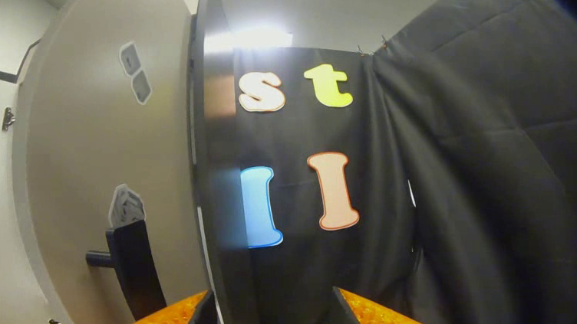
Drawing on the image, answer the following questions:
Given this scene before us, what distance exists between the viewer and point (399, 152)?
904mm

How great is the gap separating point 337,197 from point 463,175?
43.5 centimetres

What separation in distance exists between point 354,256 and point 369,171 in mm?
364

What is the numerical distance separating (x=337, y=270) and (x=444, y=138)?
62.0 centimetres

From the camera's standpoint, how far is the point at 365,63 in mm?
1133

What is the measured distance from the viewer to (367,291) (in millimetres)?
757

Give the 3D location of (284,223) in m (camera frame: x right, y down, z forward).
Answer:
(-0.012, 0.223, 0.764)

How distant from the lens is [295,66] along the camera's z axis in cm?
102.4

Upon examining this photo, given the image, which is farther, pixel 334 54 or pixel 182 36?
pixel 334 54

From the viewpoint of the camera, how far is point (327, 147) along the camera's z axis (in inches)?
35.34

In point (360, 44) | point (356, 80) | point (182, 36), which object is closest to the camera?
point (182, 36)

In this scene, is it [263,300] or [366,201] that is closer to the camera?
[263,300]

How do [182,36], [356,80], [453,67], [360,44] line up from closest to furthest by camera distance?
[182,36], [453,67], [356,80], [360,44]

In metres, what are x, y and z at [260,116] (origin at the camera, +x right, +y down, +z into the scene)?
(-0.100, -0.193, 0.882)

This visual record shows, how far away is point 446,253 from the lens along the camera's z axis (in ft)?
1.96

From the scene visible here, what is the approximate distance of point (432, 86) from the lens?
0.71 m

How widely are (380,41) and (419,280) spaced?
4.362 feet

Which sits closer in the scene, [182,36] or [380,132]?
[182,36]

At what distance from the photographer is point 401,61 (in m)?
0.88

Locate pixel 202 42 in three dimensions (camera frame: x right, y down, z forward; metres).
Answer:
(-0.115, -0.195, 0.293)

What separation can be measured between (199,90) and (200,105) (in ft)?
0.08

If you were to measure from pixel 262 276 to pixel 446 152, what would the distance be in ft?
2.46

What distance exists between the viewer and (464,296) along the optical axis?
0.46 metres
